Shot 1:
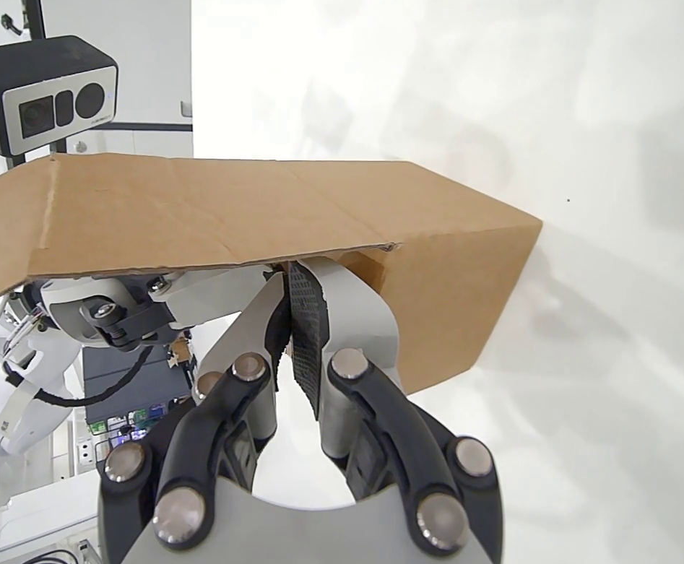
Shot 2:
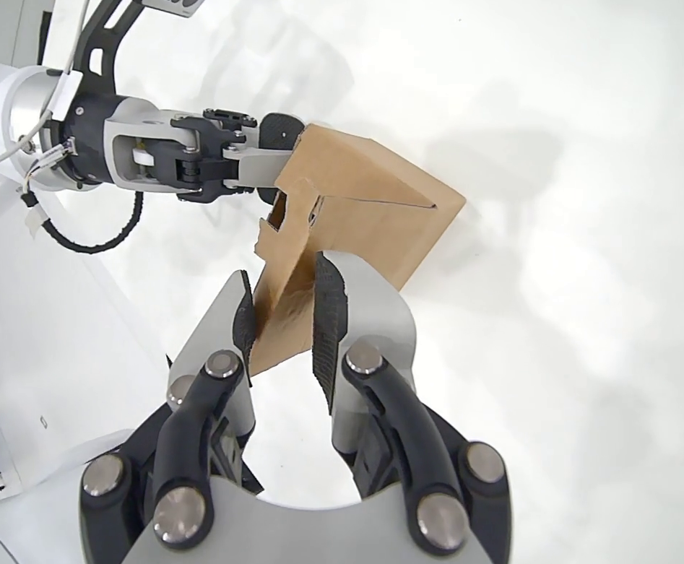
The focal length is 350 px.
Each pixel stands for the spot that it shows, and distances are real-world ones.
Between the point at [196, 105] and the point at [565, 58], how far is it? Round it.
29 cm
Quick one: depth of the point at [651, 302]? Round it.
19 cm
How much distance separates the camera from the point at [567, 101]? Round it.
19 cm
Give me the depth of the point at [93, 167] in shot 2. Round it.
20 cm
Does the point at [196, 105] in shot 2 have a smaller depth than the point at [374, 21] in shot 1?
Nope
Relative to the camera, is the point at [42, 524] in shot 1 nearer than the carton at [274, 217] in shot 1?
Nope
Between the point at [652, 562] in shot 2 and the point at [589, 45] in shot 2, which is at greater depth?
The point at [652, 562] in shot 2
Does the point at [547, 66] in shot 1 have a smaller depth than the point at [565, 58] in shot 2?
Yep
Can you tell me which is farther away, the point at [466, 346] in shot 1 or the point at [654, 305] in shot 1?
The point at [466, 346] in shot 1
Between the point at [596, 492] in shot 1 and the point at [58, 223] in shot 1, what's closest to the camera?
The point at [58, 223] in shot 1
